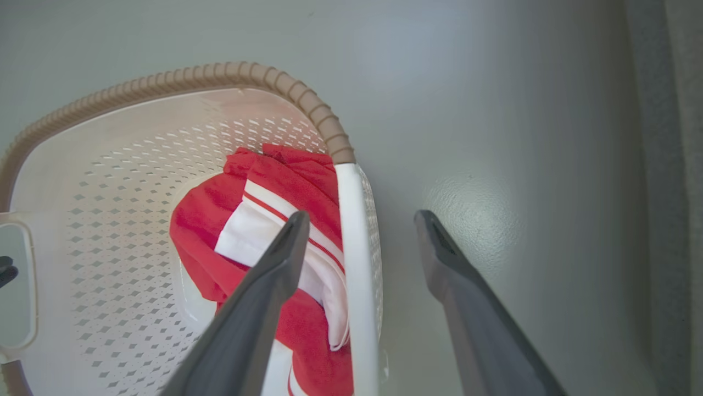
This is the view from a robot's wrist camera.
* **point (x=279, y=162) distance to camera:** 18.4 centimetres
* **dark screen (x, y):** not in this picture
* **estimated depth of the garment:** 17.4 centimetres
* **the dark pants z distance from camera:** can't see any dark pants
